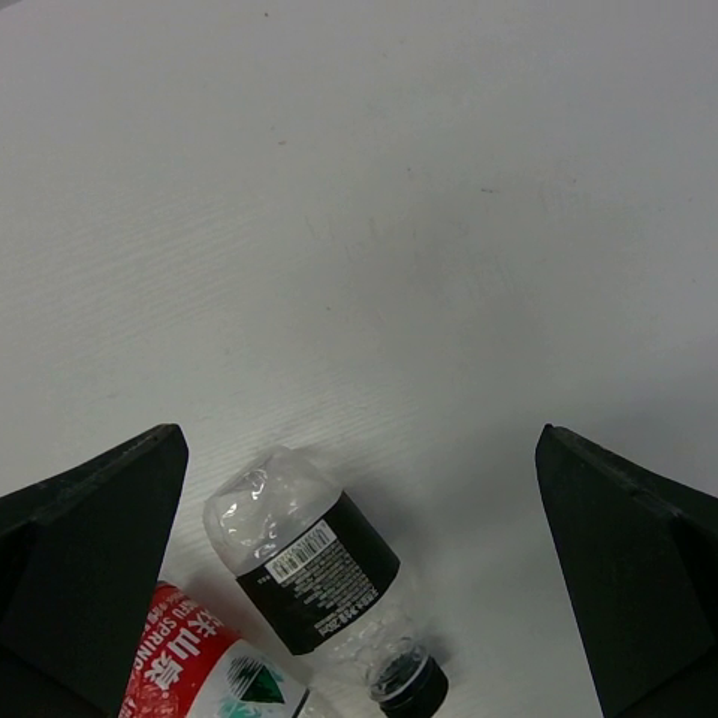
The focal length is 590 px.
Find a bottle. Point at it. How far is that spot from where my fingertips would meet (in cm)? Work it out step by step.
Where the fingertips would meet: pixel (356, 439), depth ≈ 14.9 cm
Bottle: pixel (304, 552), depth ≈ 24.0 cm
Forward = object depth - fingertip depth = 24.0 - 14.9 = 9.1 cm
Right of the fingertips ≈ -2.1 cm
Down from the fingertips ≈ 5.9 cm
Distance = √(forward² + right² + down²) = √(9.1² + (-2.1)² + 5.9²) = 11.0 cm
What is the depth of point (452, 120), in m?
0.330
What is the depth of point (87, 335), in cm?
32.8
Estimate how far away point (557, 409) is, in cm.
29.8
